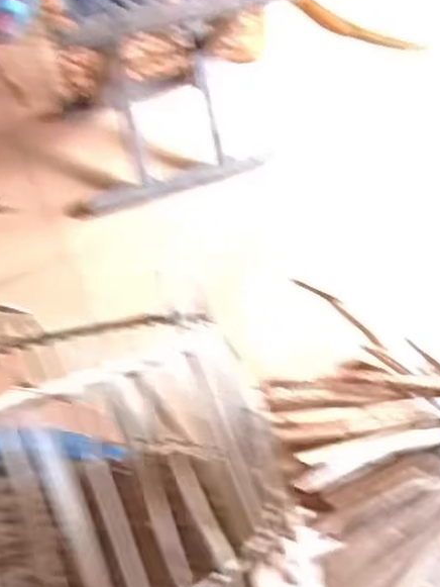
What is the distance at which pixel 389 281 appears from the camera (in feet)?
3.71

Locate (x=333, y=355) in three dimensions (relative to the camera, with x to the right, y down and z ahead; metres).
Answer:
(0.146, 0.080, 1.053)

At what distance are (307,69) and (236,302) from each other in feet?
2.01

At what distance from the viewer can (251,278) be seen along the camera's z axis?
113.3 centimetres

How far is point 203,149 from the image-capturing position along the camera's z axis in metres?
1.23

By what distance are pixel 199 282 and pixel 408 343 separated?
0.29m

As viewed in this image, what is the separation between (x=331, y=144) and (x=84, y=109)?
17.18 inches

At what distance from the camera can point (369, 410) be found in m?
0.88

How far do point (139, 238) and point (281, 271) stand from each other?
210 mm

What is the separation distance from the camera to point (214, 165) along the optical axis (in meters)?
1.24

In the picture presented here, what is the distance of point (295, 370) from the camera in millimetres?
1043

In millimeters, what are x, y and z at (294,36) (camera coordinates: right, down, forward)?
(133, -465, 1484)

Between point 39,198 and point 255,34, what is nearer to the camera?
point 39,198

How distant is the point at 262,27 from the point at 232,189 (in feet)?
1.09

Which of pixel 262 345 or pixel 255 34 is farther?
pixel 255 34

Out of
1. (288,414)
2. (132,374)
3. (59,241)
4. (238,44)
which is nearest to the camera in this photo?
(132,374)

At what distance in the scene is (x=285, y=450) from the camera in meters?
0.84

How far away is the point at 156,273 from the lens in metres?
1.12

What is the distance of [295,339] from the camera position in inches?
42.28

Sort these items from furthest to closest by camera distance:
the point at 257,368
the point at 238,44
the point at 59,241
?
1. the point at 238,44
2. the point at 59,241
3. the point at 257,368

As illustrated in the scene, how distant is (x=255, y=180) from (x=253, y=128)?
11.7cm

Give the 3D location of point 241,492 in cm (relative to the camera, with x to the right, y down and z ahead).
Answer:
(1.3, 11.8, 47.5)

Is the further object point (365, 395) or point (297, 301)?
point (297, 301)
